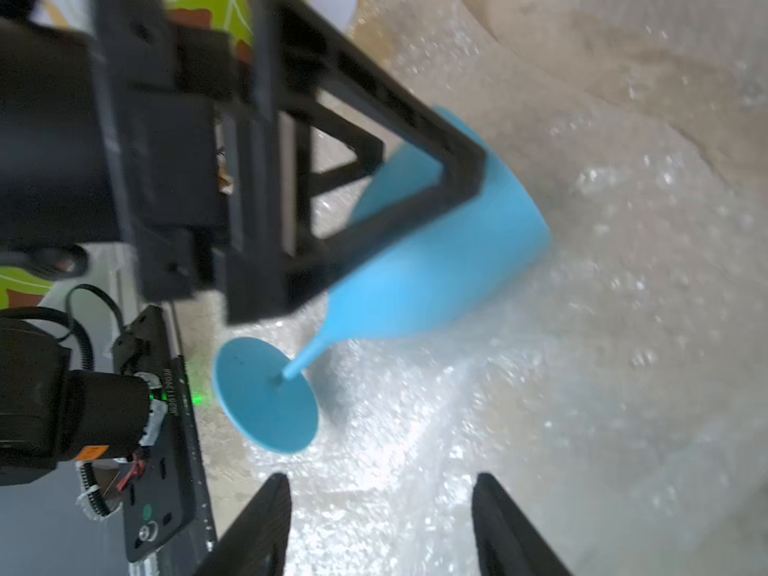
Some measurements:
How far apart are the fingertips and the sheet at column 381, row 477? about 4.8 inches
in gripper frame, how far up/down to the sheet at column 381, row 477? down: 3.7 inches
